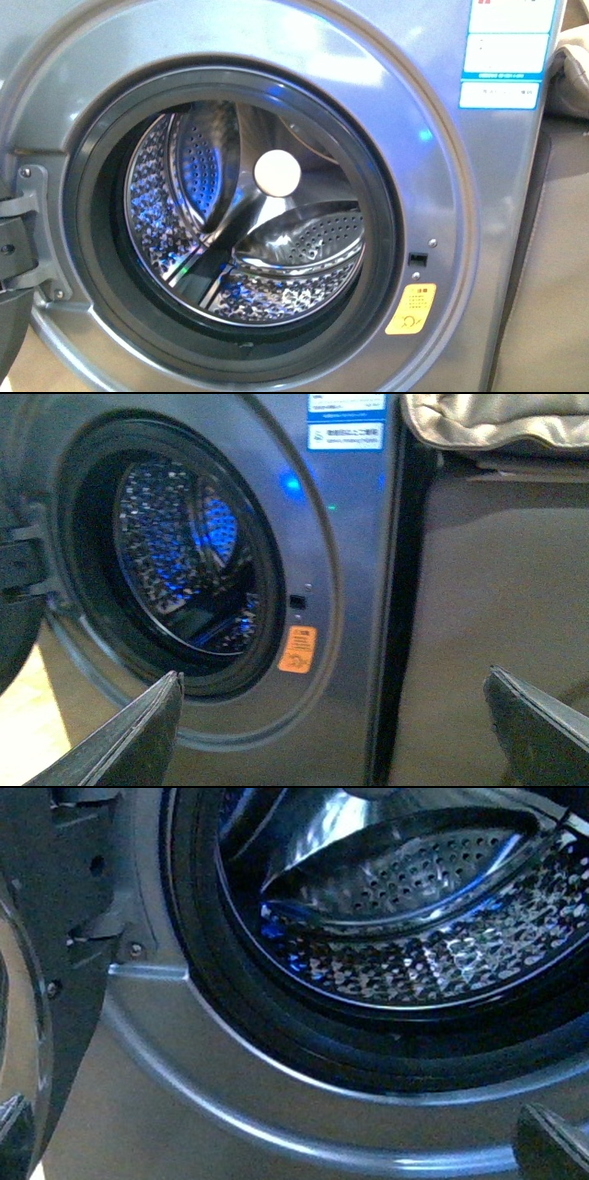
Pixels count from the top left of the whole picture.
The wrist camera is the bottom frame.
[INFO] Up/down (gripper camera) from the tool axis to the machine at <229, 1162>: down
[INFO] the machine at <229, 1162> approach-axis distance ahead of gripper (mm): 293
